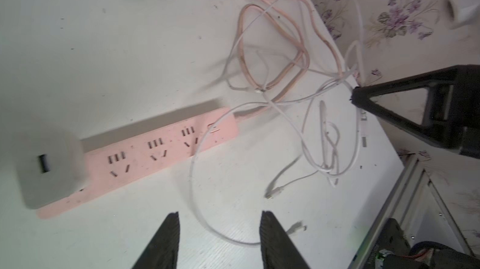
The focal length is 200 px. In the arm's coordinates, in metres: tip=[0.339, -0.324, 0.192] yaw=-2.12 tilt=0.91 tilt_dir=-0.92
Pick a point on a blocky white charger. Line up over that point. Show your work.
Blocky white charger: at (49, 167)
Where the gripper would land: (160, 201)
Error right in the image ≈ -0.095 m
Error up in the image ≈ 0.027 m
Image right, in the arm's axes = (cos(yaw), sin(yaw)) = (cos(-2.12), sin(-2.12)) = (-0.522, -0.853)
Image up, in the arm's axes = (-sin(yaw), cos(yaw)) = (0.853, -0.522)
Move = error right * image right + error up * image up = -0.095 * (-0.522, -0.853) + 0.027 * (0.853, -0.522) = (0.073, 0.067) m
Target = tip + move = (0.339, -0.324) + (0.073, 0.067) = (0.412, -0.257) m
Length of the move = sqrt(0.073^2 + 0.067^2) = 0.099 m
Lined up before the move (within 0.02 m)? 0.099 >= 0.02, so no
